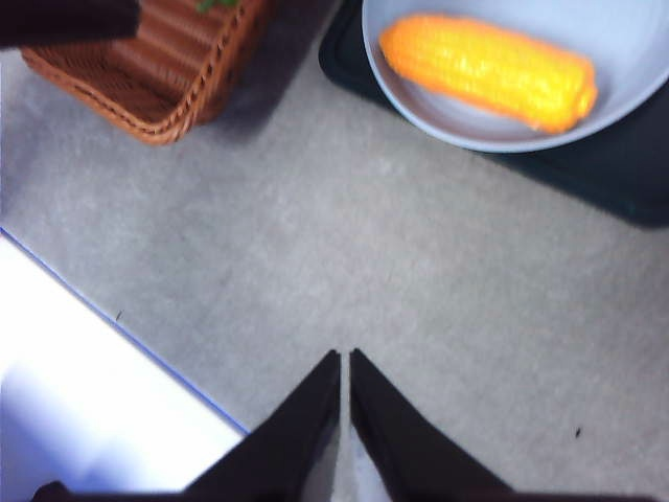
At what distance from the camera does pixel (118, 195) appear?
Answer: 16.0 inches
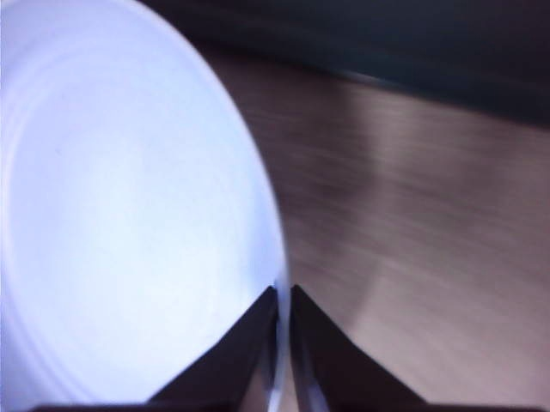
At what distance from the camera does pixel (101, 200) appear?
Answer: 7.0 inches
